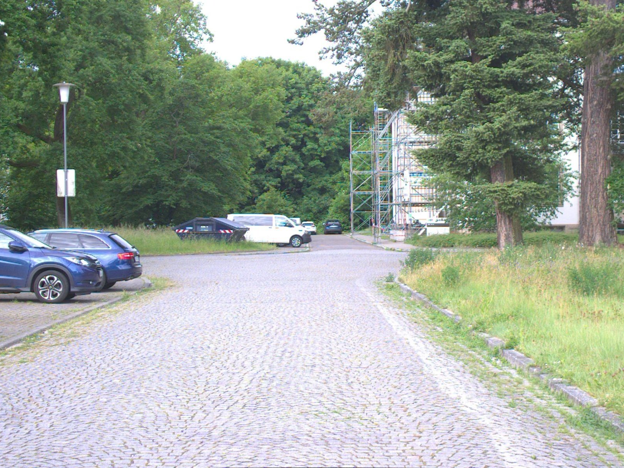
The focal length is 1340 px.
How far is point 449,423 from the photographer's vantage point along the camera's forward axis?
10.3 m

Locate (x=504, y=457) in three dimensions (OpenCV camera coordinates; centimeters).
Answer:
(126, 145, 874)

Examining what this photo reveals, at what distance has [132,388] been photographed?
40.9 ft

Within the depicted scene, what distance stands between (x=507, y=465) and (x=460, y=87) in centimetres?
3010

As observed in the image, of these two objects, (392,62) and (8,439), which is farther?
(392,62)

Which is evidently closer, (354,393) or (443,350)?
(354,393)

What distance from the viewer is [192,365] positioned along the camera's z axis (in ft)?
46.6

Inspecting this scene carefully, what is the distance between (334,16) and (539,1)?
6.51 m

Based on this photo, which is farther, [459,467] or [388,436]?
[388,436]

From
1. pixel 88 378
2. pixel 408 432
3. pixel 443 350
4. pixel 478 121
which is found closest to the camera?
pixel 408 432

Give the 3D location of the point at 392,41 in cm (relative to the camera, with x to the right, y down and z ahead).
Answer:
(226, -540, 3766)

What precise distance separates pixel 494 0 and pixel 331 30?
7.20 meters

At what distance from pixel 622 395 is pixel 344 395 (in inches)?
96.3

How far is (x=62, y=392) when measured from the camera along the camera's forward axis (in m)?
12.3

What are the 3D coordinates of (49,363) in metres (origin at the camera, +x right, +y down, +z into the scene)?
(-2.97, 1.45, 15.10)

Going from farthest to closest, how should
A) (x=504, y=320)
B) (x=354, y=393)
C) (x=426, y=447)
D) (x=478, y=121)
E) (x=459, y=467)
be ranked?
(x=478, y=121)
(x=504, y=320)
(x=354, y=393)
(x=426, y=447)
(x=459, y=467)

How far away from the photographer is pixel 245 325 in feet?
64.4

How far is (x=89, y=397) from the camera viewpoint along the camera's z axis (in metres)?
12.0

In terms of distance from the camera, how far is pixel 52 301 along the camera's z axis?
85.8 feet

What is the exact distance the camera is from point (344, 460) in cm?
865

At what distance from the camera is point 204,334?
18048 mm

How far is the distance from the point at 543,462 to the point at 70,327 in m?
13.5

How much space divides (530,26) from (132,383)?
2736 centimetres
